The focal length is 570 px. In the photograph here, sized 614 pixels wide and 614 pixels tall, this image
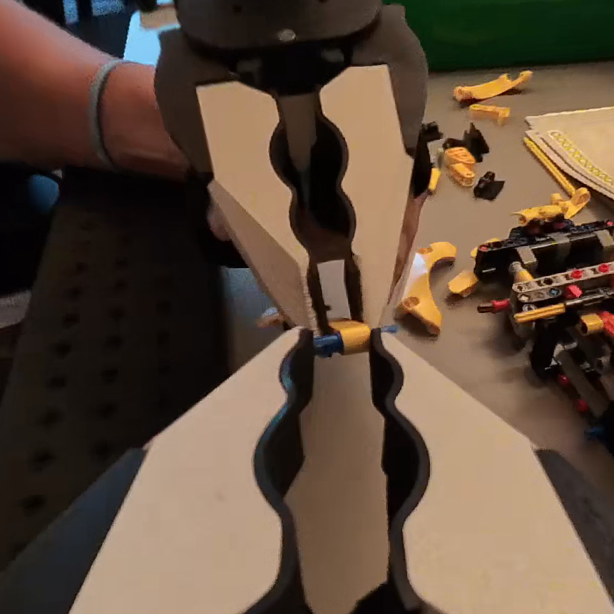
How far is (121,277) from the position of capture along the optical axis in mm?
323

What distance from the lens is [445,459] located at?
0.089m

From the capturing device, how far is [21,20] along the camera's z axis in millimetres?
388

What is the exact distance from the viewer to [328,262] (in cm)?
35.2

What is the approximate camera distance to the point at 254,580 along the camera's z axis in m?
0.069

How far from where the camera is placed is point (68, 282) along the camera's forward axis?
32.1 cm
